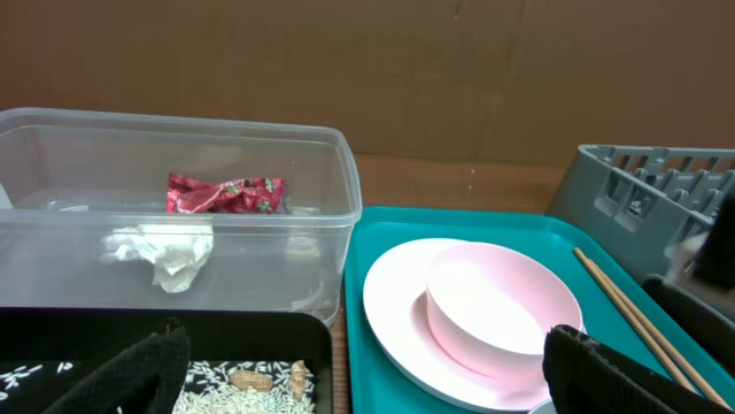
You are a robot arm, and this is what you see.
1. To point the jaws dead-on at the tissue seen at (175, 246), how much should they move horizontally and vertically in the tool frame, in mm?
left 126 and down 58
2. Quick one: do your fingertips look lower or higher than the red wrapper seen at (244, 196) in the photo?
lower
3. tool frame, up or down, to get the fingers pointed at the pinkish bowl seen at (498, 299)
down
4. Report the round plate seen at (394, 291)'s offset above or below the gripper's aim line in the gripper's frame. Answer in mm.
down 138
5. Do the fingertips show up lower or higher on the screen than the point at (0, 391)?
higher
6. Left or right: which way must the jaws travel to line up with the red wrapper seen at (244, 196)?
left
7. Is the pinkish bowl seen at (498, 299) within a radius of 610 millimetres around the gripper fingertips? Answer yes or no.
yes
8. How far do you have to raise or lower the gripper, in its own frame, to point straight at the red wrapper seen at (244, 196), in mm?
down 81
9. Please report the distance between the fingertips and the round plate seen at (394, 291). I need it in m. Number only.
0.237
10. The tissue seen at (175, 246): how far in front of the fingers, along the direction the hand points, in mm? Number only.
137
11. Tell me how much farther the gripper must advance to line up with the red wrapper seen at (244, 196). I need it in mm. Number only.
269
